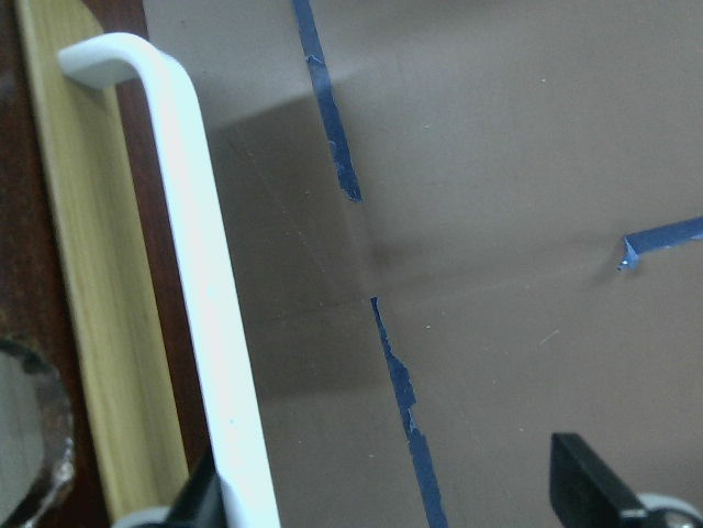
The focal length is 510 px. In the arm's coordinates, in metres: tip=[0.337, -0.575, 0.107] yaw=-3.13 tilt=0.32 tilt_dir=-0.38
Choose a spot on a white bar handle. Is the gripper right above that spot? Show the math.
White bar handle: pixel (101, 61)
Where the gripper would land: (439, 381)
Offset right in the image ≈ -0.074 m
Offset up in the image ≈ 0.118 m
Image right, in the arm's axes = (cos(yaw), sin(yaw)) = (cos(-3.13), sin(-3.13)) = (-1.000, -0.012)
Image up, in the arm's axes = (-sin(yaw), cos(yaw)) = (0.012, -1.000)
Move = offset right × image right + offset up × image up = -0.074 × (-1.000, -0.012) + 0.118 × (0.012, -1.000) = (0.075, -0.117) m
Target = tip + move = (0.337, -0.575) + (0.075, -0.117) = (0.412, -0.692) m
Distance to move = √(0.075² + (-0.117)²) = 0.139 m
Lined up (within 0.02 m)? 0.139 ≥ 0.02, so no
